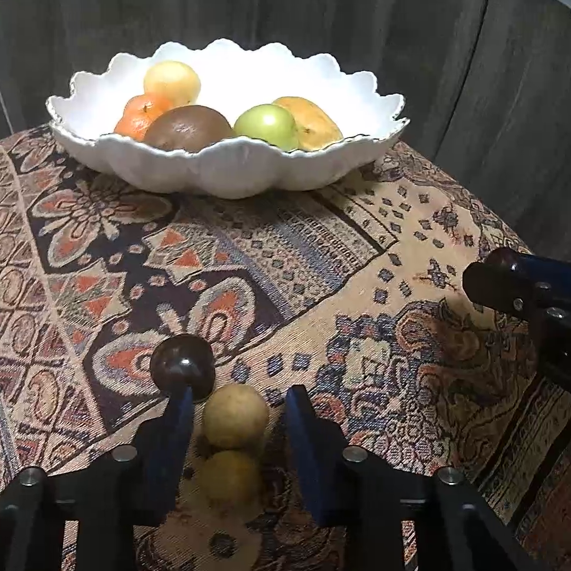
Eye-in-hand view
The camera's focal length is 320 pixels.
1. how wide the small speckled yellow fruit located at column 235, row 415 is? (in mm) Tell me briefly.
Looks like 25 millimetres.
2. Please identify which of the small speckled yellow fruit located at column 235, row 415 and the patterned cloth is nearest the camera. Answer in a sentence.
The nearer one is the small speckled yellow fruit.
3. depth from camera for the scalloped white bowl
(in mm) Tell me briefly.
292 millimetres from the camera.
